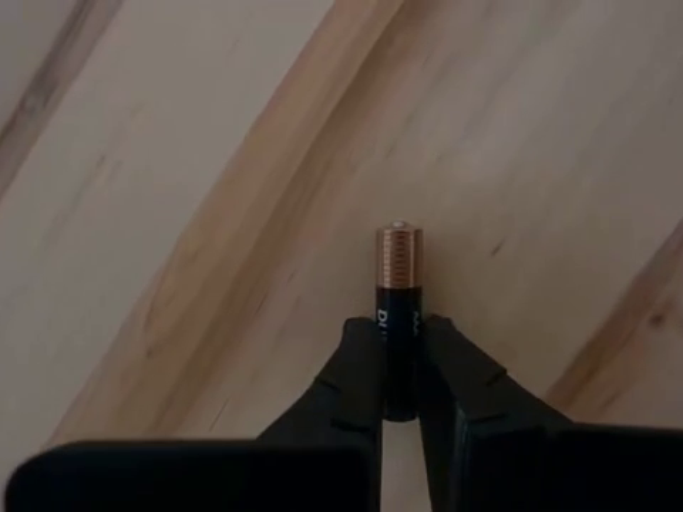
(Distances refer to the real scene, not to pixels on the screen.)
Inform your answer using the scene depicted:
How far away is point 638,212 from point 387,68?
0.063m

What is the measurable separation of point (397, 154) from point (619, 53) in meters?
0.051

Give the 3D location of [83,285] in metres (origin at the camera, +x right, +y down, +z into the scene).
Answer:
(-0.063, 0.007, 0.112)

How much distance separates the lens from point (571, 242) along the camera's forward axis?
101 millimetres

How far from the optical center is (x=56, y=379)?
11.4 cm

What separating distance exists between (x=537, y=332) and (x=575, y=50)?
0.201ft

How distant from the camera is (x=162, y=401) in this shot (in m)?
0.112

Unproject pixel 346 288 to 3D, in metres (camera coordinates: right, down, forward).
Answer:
(0.001, 0.007, 0.106)

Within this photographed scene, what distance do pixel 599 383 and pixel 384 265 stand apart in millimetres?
56

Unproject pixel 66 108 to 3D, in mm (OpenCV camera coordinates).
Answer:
(-66, -35, 109)

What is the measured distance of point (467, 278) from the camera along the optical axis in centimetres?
10.3

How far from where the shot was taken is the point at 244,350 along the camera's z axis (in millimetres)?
109

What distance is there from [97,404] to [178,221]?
0.167 ft

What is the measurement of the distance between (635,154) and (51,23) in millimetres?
136

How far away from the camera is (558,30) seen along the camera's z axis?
3.85 inches

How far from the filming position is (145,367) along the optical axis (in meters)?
0.112

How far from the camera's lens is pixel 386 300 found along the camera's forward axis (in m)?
0.097

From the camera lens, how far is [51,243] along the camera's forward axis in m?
0.112
